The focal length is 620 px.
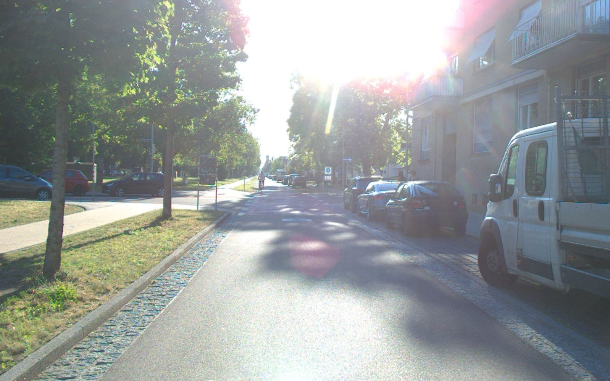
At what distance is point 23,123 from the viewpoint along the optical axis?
3899 cm

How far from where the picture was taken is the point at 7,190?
28750 millimetres

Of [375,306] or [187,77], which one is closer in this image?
[375,306]

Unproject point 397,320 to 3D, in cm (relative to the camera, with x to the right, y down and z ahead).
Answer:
(98, 131, 651)

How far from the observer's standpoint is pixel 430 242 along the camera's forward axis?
47.6ft

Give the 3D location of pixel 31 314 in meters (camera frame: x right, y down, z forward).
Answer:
(-2.77, 1.19, 6.41)

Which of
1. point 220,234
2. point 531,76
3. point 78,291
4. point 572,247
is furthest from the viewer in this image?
point 531,76

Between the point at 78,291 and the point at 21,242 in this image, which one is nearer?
the point at 78,291

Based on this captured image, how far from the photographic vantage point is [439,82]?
2671 centimetres

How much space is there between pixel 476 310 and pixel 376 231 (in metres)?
10.7

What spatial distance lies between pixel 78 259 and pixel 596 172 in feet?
26.1

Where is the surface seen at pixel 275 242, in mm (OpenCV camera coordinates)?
(-662, 1099, 13806)

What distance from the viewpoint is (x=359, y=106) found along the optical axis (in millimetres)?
55381

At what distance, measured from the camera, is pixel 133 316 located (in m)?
6.85

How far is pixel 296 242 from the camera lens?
1382cm

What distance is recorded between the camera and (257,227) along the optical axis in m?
17.8

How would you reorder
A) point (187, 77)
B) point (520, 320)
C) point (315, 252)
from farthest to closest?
1. point (187, 77)
2. point (315, 252)
3. point (520, 320)

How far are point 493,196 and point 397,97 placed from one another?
4686 cm

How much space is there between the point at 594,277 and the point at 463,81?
2192 cm

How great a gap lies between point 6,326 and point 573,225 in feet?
18.9

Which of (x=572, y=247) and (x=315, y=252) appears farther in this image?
(x=315, y=252)

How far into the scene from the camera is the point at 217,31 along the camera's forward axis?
19369 mm

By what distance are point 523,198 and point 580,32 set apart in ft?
38.1
